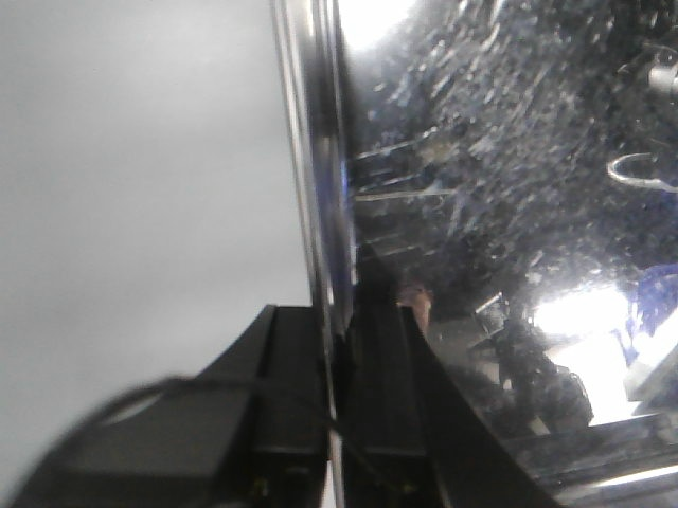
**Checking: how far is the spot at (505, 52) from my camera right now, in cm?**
That's 13.8 cm.

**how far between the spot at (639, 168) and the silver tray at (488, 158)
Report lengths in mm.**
Estimated: 41 mm.

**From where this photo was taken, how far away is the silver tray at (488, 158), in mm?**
Roughly 150 mm from the viewpoint.

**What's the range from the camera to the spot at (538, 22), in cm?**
I'd estimate 13.2 cm.

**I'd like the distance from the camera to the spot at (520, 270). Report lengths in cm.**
16.6 cm, roughly.

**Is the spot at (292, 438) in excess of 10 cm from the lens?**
no

